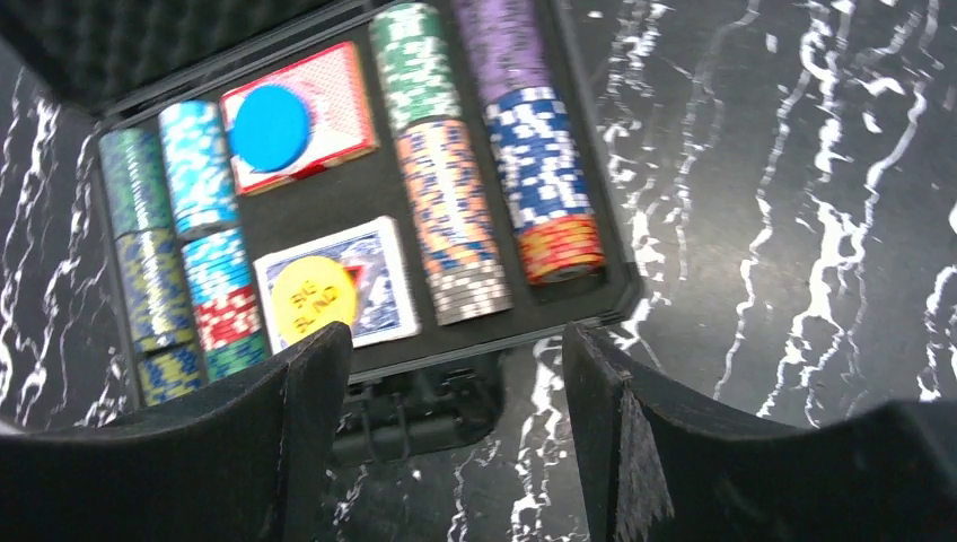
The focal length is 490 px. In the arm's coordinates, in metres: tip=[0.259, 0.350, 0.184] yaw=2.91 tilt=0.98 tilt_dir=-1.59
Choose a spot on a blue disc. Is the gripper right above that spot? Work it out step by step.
Blue disc: pixel (270, 124)
Going straight down, the gripper lands at: (516, 326)
Error right in the image ≈ -0.124 m
Error up in the image ≈ 0.105 m
Image right, in the arm's axes = (cos(yaw), sin(yaw)) = (cos(2.91), sin(2.91)) = (-0.973, 0.230)
Image up, in the arm's axes = (-sin(yaw), cos(yaw)) = (-0.230, -0.973)
Move = error right · image right + error up · image up = -0.124 · (-0.973, 0.230) + 0.105 · (-0.230, -0.973) = (0.097, -0.131) m
New position = tip + move = (0.259, 0.350) + (0.097, -0.131) = (0.356, 0.219) m
Distance to move = √(0.097² + (-0.131)²) = 0.163 m
Lined up (within 0.02 m)? 0.163 ≥ 0.02, so no
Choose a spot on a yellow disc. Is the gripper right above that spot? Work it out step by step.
Yellow disc: pixel (314, 290)
Going straight down, the gripper lands at: (516, 326)
Error right in the image ≈ -0.103 m
Error up in the image ≈ 0.018 m
Image right, in the arm's axes = (cos(yaw), sin(yaw)) = (cos(2.91), sin(2.91)) = (-0.973, 0.230)
Image up, in the arm's axes = (-sin(yaw), cos(yaw)) = (-0.230, -0.973)
Move = error right · image right + error up · image up = -0.103 · (-0.973, 0.230) + 0.018 · (-0.230, -0.973) = (0.096, -0.041) m
New position = tip + move = (0.259, 0.350) + (0.096, -0.041) = (0.355, 0.309) m
Distance to move = √(0.096² + (-0.041)²) = 0.104 m
Lined up (within 0.02 m)? 0.104 ≥ 0.02, so no
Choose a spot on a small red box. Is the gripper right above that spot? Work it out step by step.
Small red box: pixel (324, 78)
Going straight down, the gripper lands at: (516, 326)
Error right in the image ≈ -0.095 m
Error up in the image ≈ 0.127 m
Image right, in the arm's axes = (cos(yaw), sin(yaw)) = (cos(2.91), sin(2.91)) = (-0.973, 0.230)
Image up, in the arm's axes = (-sin(yaw), cos(yaw)) = (-0.230, -0.973)
Move = error right · image right + error up · image up = -0.095 · (-0.973, 0.230) + 0.127 · (-0.230, -0.973) = (0.063, -0.145) m
New position = tip + move = (0.259, 0.350) + (0.063, -0.145) = (0.322, 0.205) m
Distance to move = √(0.063² + (-0.145)²) = 0.158 m
Lined up (within 0.02 m)? 0.158 ≥ 0.02, so no
